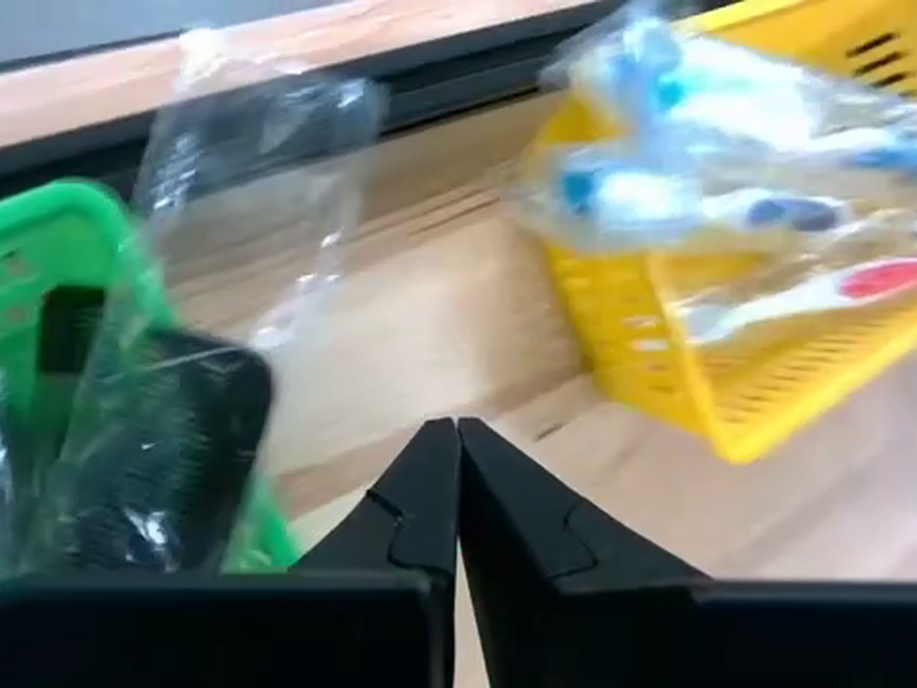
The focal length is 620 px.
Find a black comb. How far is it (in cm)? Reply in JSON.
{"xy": [161, 480], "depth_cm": 12.0}
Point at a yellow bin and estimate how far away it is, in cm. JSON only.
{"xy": [740, 400], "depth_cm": 18.2}
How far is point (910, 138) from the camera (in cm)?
16.6
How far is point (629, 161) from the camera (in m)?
0.124
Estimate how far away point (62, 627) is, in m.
0.035
